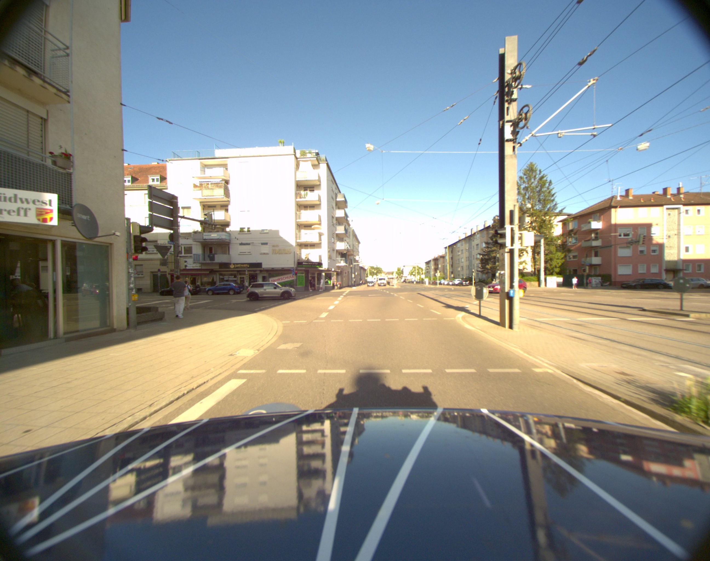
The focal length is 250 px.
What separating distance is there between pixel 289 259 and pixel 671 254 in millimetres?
55979

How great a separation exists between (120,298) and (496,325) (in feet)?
39.5

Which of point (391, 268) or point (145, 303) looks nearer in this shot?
point (145, 303)

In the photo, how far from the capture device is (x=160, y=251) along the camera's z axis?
14.0 m

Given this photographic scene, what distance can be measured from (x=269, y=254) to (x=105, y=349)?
92.0 ft

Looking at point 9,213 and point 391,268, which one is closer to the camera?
point 9,213

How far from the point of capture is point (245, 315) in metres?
12.4

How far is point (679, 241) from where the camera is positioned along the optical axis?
36.6 meters

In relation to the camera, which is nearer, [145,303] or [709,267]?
[145,303]

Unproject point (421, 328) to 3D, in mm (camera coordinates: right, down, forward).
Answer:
(2174, 1488, 8328)

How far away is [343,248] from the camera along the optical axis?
4252 centimetres

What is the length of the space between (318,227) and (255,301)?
17817 millimetres

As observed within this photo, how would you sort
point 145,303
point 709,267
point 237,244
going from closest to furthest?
point 145,303 → point 237,244 → point 709,267

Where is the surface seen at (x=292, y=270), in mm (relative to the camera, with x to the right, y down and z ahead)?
(-8257, -1683, 32323)

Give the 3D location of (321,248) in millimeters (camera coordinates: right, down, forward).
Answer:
(-4885, -4934, 35529)

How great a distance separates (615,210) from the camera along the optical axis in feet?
122

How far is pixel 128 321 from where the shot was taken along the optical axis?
7385mm

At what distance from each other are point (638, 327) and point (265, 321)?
42.9 ft

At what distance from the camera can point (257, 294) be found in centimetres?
1932

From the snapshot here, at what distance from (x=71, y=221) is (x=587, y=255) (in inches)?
2257

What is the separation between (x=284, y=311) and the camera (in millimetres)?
13658

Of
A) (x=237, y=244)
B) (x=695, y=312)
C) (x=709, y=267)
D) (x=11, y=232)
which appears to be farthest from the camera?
(x=709, y=267)

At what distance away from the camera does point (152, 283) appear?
34.5 meters
